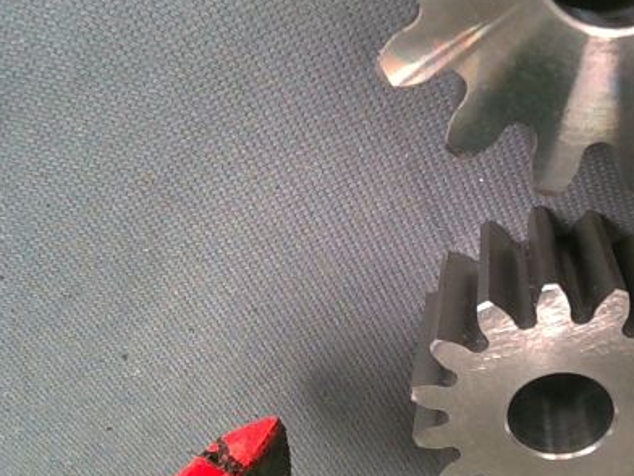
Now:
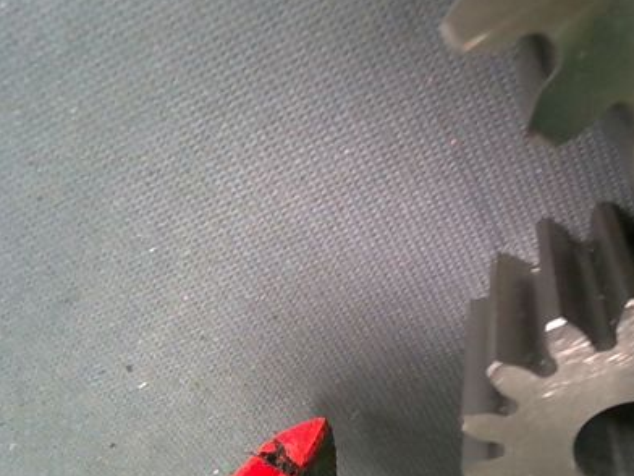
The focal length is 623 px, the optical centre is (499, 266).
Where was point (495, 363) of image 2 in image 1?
[436, 340]
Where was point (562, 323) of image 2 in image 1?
[489, 305]
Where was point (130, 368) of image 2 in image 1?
[125, 357]
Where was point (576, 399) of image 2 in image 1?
[506, 371]
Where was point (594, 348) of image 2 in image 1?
[517, 327]
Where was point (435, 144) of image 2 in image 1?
[391, 157]
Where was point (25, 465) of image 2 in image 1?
[28, 448]
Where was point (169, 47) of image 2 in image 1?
[162, 76]
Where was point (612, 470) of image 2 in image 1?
[544, 437]
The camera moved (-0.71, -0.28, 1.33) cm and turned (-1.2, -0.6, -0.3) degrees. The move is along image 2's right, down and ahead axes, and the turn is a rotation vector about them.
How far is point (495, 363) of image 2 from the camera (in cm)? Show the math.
Match in image 1: (436, 340)
Lens distortion: small
With the camera's turn undone = (436, 340) rotated by (1.2, 0.6, 0.3) degrees = (442, 326)
Parallax in x = 442 - 495 = -53 px
Pixels from centre = 442 - 499 = -57 px
Depth = (focal length · move right - pixels from centre · move ahead) / parallax = (623 · (-0.71) - (-57) · 1.33) / (-53) = (-442.33 - (-75.81)) / (-53) = -366.52 / (-53) = 6.9 cm
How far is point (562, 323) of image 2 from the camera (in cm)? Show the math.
Match in image 1: (489, 305)
Lens distortion: small
With the camera's turn undone = (489, 305) rotated by (1.2, 0.6, 0.3) degrees = (495, 292)
Parallax in x = 495 - 562 = -67 px
Pixels from centre = 495 - 499 = -4 px
Depth = (focal length · move right - pixels from centre · move ahead) / parallax = (623 · (-0.71) - (-4) · 1.33) / (-67) = (-442.33 - (-5.32)) / (-67) = -437.01 / (-67) = 6.5 cm
